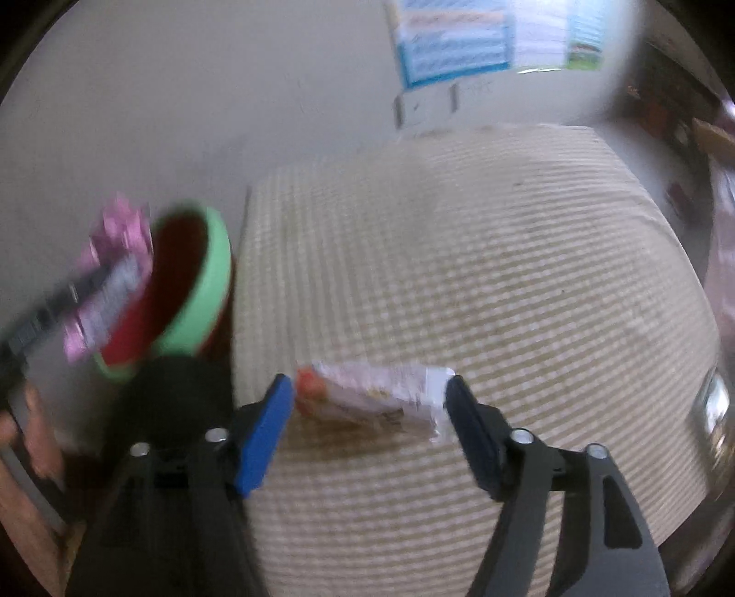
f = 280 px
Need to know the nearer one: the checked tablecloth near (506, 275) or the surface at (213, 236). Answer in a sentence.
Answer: In the depth comparison of the checked tablecloth near (506, 275) and the surface at (213, 236), the closer one is the checked tablecloth near (506, 275).
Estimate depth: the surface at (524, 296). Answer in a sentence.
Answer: In camera coordinates, the surface at (524, 296) has a depth of 194 millimeters.
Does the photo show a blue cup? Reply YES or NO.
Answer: NO
